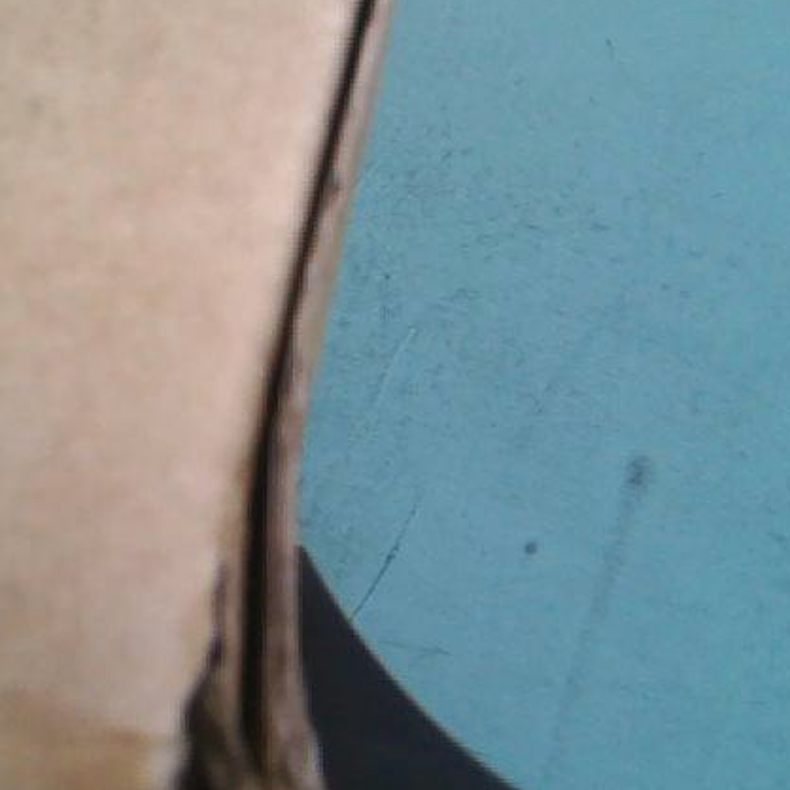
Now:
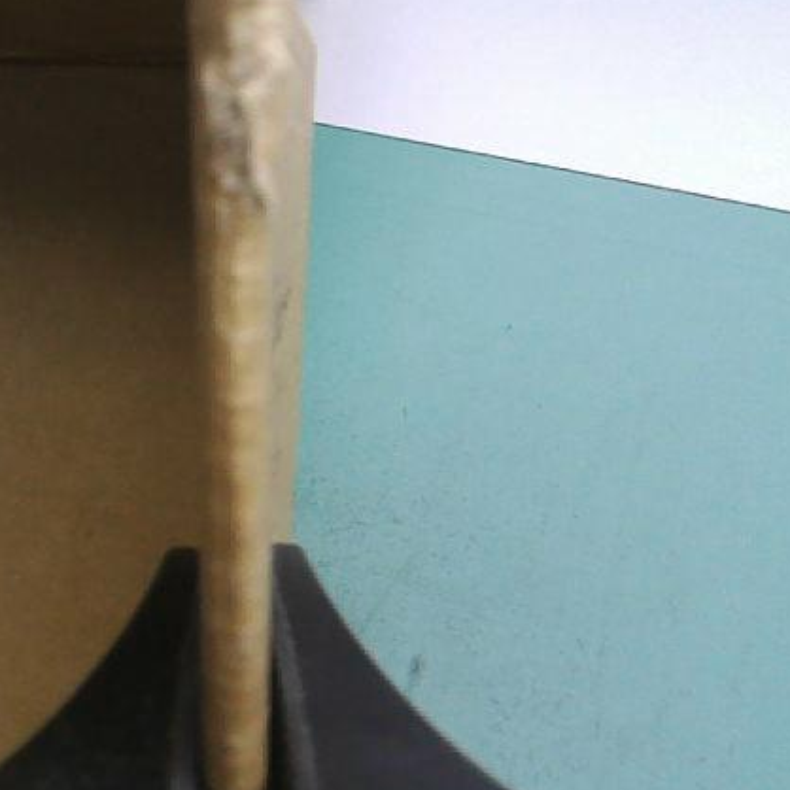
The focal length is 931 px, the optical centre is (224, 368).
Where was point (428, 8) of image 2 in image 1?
out of view
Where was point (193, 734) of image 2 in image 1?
on the gripper
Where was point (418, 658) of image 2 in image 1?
[641, 461]
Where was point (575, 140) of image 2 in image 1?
out of view
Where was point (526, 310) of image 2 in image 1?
out of view
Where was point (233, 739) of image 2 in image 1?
moved
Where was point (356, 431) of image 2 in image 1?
[524, 75]
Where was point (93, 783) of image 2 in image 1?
on the gripper
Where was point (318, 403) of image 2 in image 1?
[457, 24]
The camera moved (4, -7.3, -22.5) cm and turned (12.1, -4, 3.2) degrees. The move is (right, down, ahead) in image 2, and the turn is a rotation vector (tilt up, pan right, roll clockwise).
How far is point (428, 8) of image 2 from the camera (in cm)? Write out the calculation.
Same point in image 1: out of view, so can't triangulate
Estimated depth ≈ 66.5 cm
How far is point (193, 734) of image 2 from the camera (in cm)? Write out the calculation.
Same point in image 1: it moves with the camera, so can't triangulate
Estimated depth ≈ 7.9 cm
